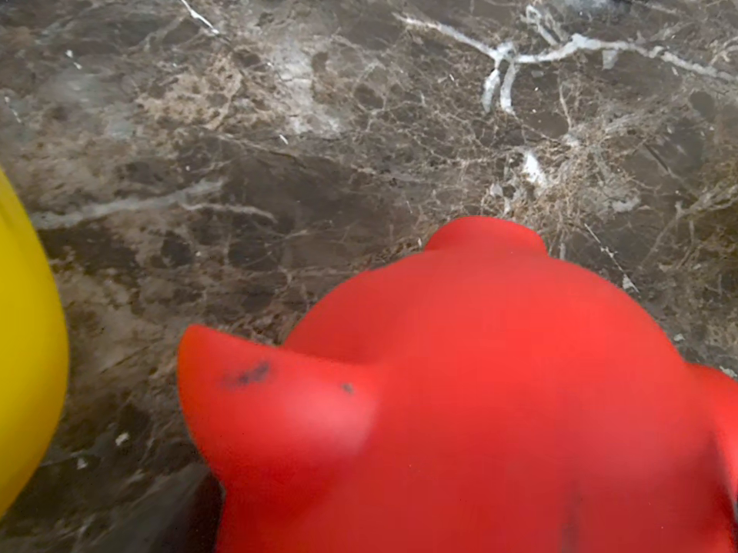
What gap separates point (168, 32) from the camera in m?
0.174

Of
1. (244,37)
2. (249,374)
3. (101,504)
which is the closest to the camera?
(249,374)

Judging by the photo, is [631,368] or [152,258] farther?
[152,258]

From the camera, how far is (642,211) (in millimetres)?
206

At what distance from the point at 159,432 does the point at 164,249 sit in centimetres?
4.6

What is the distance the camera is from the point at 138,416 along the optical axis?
0.514 feet

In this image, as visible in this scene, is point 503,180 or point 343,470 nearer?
point 343,470

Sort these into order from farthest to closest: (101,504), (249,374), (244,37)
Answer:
1. (244,37)
2. (101,504)
3. (249,374)

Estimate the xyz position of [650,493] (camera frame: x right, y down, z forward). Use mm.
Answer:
(43, 31, 76)

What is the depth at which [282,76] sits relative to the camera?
0.180m

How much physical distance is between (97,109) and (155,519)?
0.119 meters

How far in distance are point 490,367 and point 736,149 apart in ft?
0.761

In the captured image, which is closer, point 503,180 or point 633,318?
point 633,318

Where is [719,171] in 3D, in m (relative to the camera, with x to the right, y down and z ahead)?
(0.171, -0.047, 0.220)

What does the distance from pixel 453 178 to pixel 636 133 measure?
9.7 centimetres

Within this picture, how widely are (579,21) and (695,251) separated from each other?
11.3 cm

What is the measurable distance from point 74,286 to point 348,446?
0.361 feet

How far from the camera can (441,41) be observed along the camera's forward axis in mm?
197

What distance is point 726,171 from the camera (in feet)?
0.728

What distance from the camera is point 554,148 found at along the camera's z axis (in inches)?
7.89

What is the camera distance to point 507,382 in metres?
0.080

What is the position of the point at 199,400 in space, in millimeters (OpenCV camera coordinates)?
(-21, 15, 78)

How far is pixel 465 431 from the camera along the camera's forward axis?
3.10 inches
